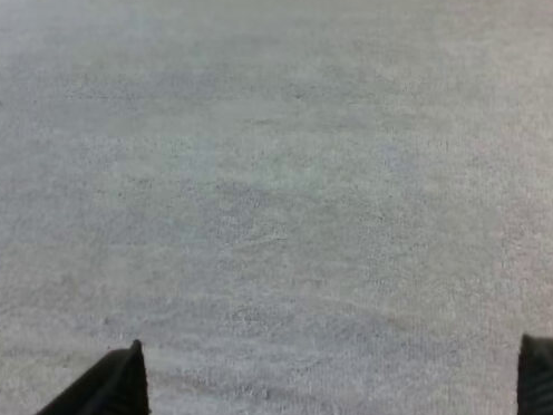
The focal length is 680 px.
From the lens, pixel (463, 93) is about 52.4 cm away.
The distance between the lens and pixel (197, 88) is 57.3 cm.
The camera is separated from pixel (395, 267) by 40.9 cm.
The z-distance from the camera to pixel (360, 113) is 52.2 cm.
